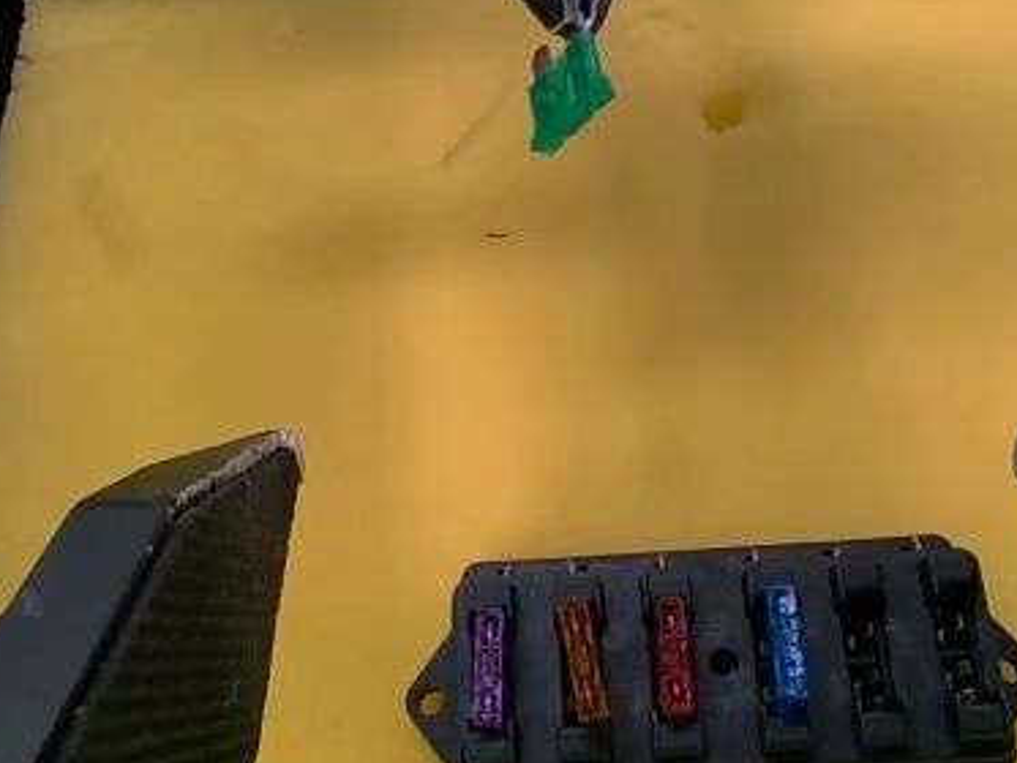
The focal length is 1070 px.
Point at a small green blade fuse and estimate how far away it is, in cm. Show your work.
Location: (571, 91)
Edges: (533, 108), (605, 76)
Size in the image = √((605 − 533)² + (108 − 76)²) = 79 px
Real size ≈ 1.3 cm
Depth = focal length × real size ÷ size in the image = 1070 × 1.3 ÷ 79 = 17.6 cm
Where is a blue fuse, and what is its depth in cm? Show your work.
Location: (781, 598)
Edges: (781, 583), (794, 719)
Size in the image = √((794 − 781)² + (719 − 583)²) = 137 px
Real size ≈ 2.0 cm
Depth = focal length × real size ÷ size in the image = 1070 × 2.0 ÷ 137 = 15.6 cm
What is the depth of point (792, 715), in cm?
16.3
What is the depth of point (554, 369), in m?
0.226
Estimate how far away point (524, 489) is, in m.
0.214
